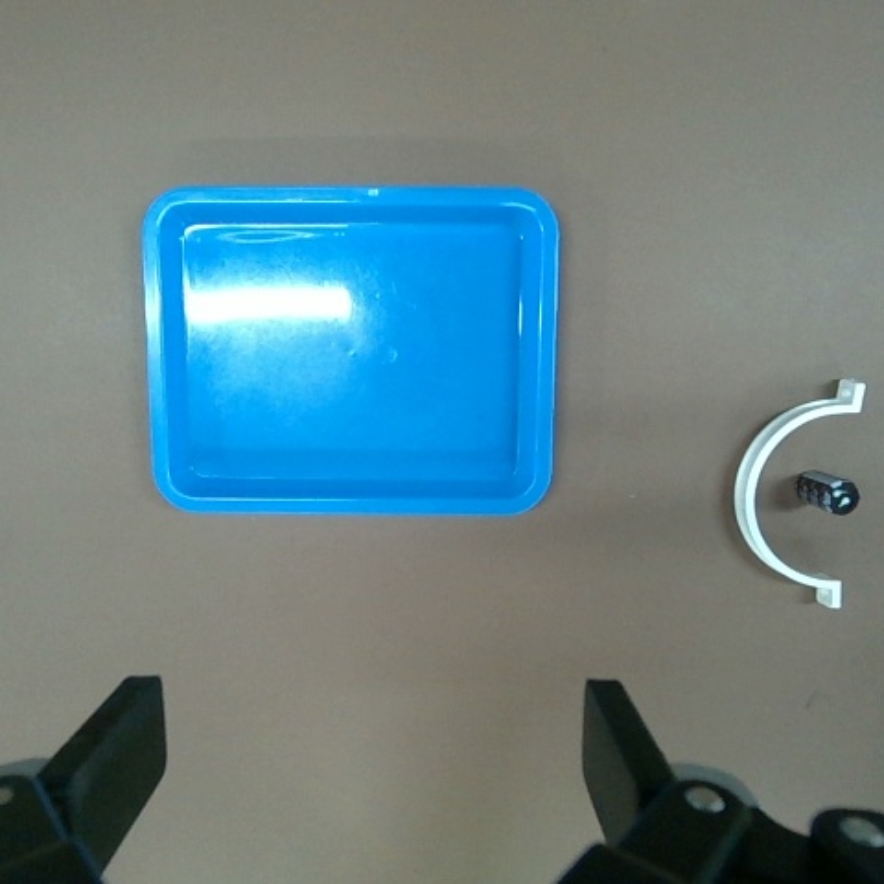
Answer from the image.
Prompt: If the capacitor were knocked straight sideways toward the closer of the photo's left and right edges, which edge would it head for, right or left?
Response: right

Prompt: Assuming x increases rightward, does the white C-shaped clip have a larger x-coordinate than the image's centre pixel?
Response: yes

